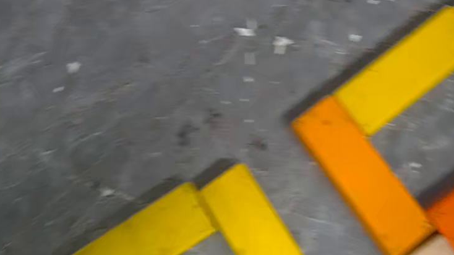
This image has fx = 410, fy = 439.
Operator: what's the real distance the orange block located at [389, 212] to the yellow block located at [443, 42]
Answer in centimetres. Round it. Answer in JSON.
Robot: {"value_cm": 10}
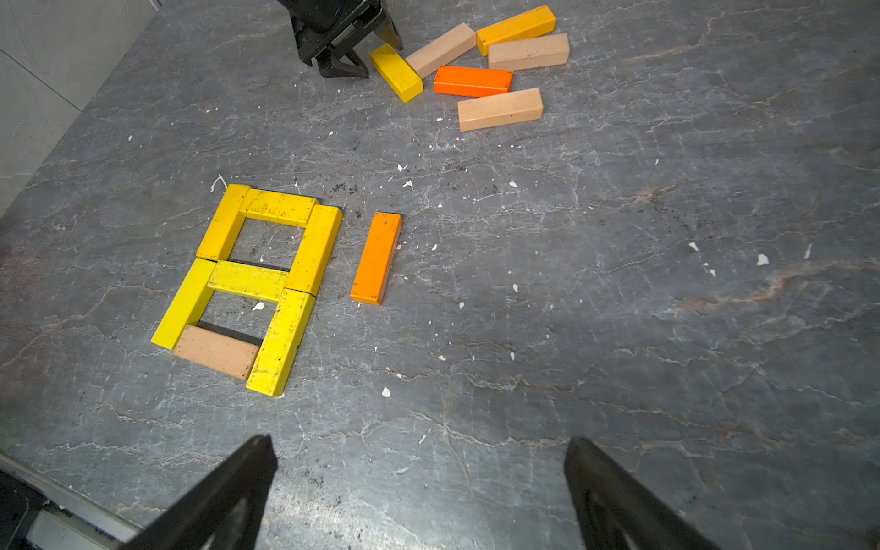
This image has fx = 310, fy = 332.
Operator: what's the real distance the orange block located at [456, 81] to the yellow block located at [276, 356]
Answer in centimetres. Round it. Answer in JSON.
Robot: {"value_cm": 34}
